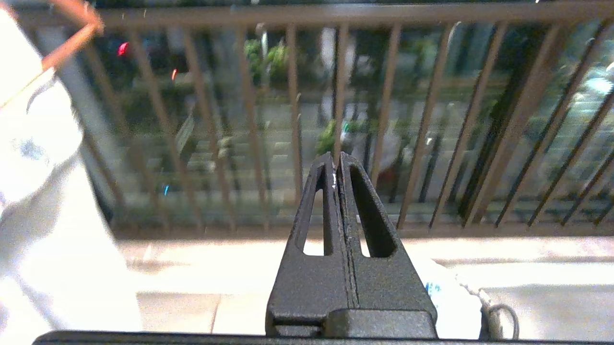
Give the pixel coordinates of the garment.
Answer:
(446, 297)

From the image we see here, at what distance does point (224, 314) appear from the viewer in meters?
1.248
